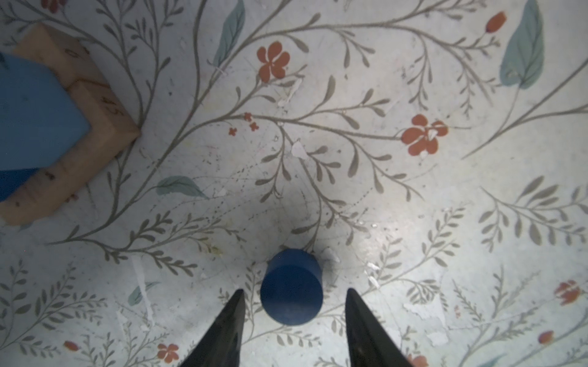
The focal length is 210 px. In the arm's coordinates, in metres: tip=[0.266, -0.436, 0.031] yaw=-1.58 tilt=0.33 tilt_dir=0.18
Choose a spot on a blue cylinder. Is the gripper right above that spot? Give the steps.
Blue cylinder: pixel (292, 286)
Where the gripper would land: (292, 301)
Offset right in the picture: about -0.001 m
Offset up in the picture: about 0.007 m
Picture right, in the arm's axes = (cos(yaw), sin(yaw)) = (cos(-1.58), sin(-1.58)) = (-0.009, -1.000)
Picture up, in the arm's axes = (-sin(yaw), cos(yaw)) = (1.000, -0.009)
Move = offset right * picture right + offset up * picture up = -0.001 * (-0.009, -1.000) + 0.007 * (1.000, -0.009) = (0.007, 0.001) m
Goal = tip + move = (0.266, -0.436) + (0.007, 0.001) = (0.273, -0.435) m
Length of the move = sqrt(0.007^2 + 0.001^2) = 0.007 m
Lined up (within 0.02 m)? 0.007 < 0.02, so yes
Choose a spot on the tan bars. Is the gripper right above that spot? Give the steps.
Tan bars: pixel (95, 133)
Where the gripper would land: (292, 301)
Offset right in the picture: about -0.087 m
Offset up in the picture: about 0.071 m
Picture right, in the arm's axes = (cos(yaw), sin(yaw)) = (cos(-1.58), sin(-1.58)) = (-0.009, -1.000)
Picture up, in the arm's axes = (-sin(yaw), cos(yaw)) = (1.000, -0.009)
Move = offset right * picture right + offset up * picture up = -0.087 * (-0.009, -1.000) + 0.071 * (1.000, -0.009) = (0.072, 0.086) m
Goal = tip + move = (0.266, -0.436) + (0.072, 0.086) = (0.338, -0.350) m
Length of the move = sqrt(0.072^2 + 0.086^2) = 0.112 m
Lined up (within 0.02 m)? 0.112 >= 0.02, so no
